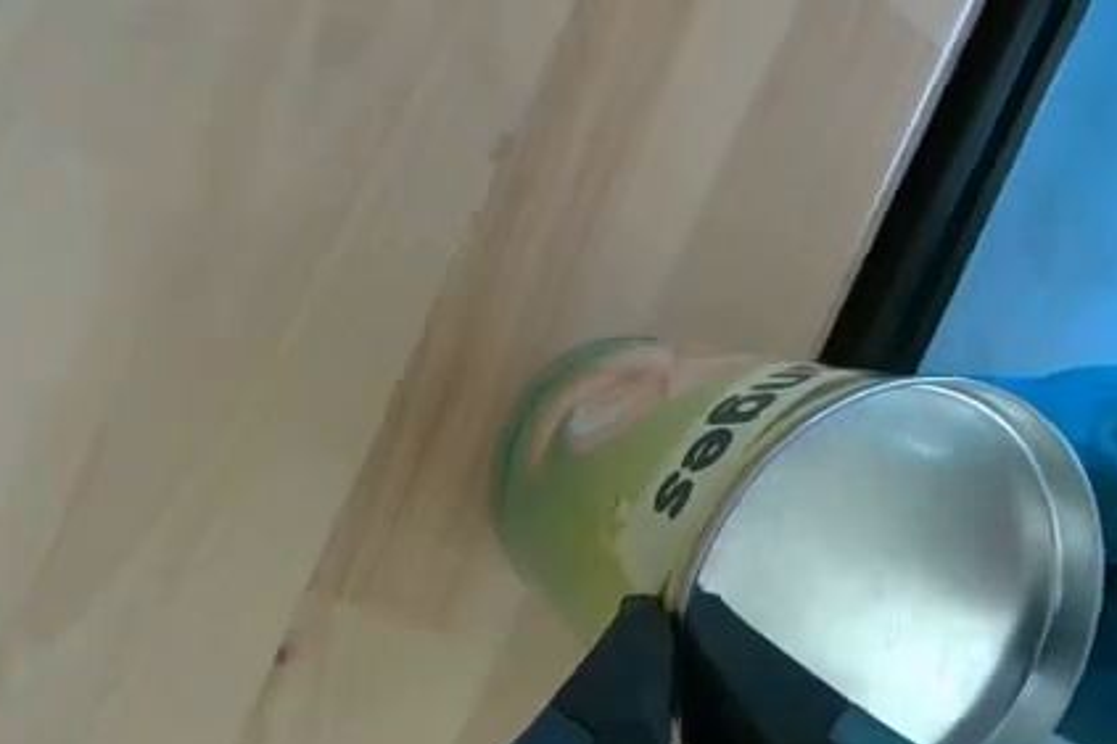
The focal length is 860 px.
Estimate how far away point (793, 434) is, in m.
0.107
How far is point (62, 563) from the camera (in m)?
0.156
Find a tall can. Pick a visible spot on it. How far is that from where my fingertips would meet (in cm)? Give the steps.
Where the fingertips would meet: pixel (659, 633), depth ≈ 11.0 cm
Tall can: pixel (856, 499), depth ≈ 12.6 cm
Forward = object depth - fingertip depth = 12.6 - 11.0 = 1.6 cm
Right of the fingertips ≈ 3.1 cm
Down from the fingertips ≈ -1.7 cm
Distance = √(forward² + right² + down²) = √(1.6² + 3.1² + (-1.7)²) = 3.9 cm
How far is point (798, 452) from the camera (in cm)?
12.3
